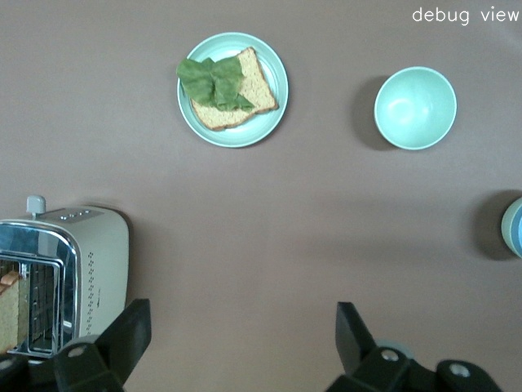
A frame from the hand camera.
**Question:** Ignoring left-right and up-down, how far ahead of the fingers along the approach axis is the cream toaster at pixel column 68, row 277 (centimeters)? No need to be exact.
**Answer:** 29 cm.

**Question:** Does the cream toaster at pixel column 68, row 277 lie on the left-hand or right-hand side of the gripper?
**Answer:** Left.

